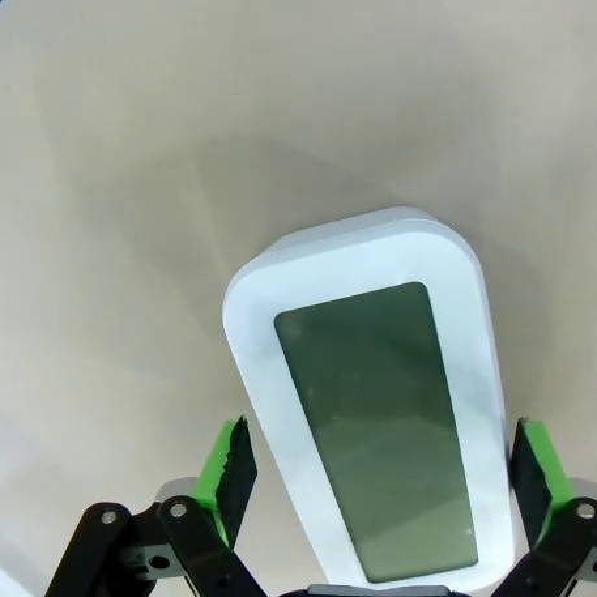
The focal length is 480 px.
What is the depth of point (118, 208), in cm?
14.5
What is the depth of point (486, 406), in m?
0.113
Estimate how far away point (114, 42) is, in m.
0.127
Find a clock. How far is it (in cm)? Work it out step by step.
Pixel: (374, 403)
Edges: (263, 431), (500, 386)
Apparent span = √((500 − 263)² + (431 − 386)²) = 241 px
Real span ≈ 6.1 cm
Depth = focal length × real span / apparent span = 480 × 6.1 / 241 = 12.1 cm
